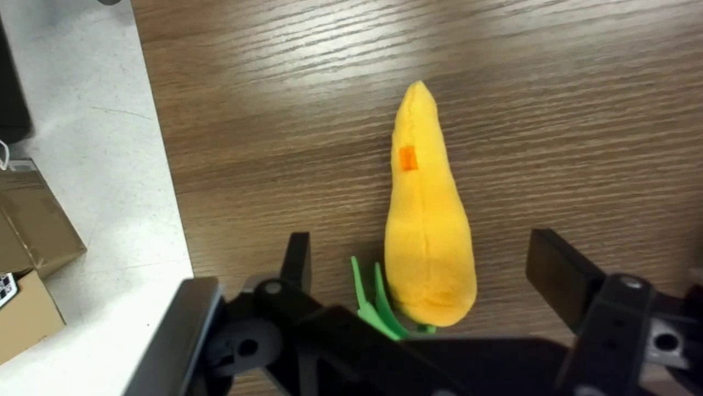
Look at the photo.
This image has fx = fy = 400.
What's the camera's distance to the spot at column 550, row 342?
10 centimetres
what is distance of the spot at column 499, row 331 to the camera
22 centimetres
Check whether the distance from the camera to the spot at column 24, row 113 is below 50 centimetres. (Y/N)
N
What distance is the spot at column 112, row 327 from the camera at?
110 centimetres
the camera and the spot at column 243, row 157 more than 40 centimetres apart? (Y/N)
N
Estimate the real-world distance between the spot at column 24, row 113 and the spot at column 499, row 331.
125 centimetres
